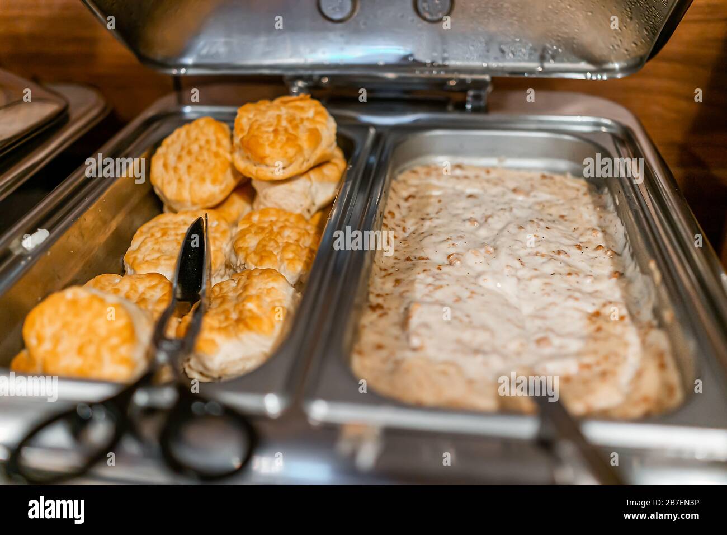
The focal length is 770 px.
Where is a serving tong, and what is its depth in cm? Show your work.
Position in the image: (128, 398)
Opposite edges: (57, 481), (207, 225)
Size in the image = √((207 - 57)² + (481 - 225)²) = 297 px
Physical size ≈ 17.1 cm
Depth = focal length · physical size / size in the image = 770 · 17.1 / 297 = 44.3 cm
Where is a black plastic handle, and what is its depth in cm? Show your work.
Position in the image: (200, 413)
Opposite edges: (167, 418), (251, 454)
Size in the image = √((251 - 167)² + (454 - 418)²) = 91 px
Physical size ≈ 5.3 cm
Depth = focal length · physical size / size in the image = 770 · 5.3 / 91 = 44.8 cm
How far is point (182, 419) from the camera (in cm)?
44.2
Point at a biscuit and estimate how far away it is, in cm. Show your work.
Position in the image: (85, 337)
Opposite edges: (22, 337), (150, 336)
Size in the image = √((150 - 22)² + (337 - 336)²) = 128 px
Physical size ≈ 8.2 cm
Depth = focal length · physical size / size in the image = 770 · 8.2 / 128 = 49.3 cm
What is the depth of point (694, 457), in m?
0.43
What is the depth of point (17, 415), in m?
0.46
